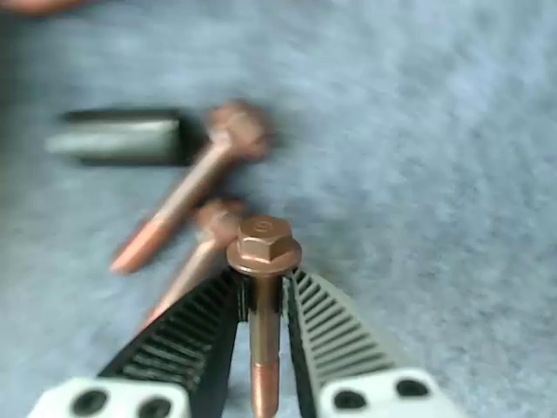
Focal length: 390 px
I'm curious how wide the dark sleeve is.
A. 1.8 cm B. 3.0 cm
A. 1.8 cm

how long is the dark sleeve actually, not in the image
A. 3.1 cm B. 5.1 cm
B. 5.1 cm

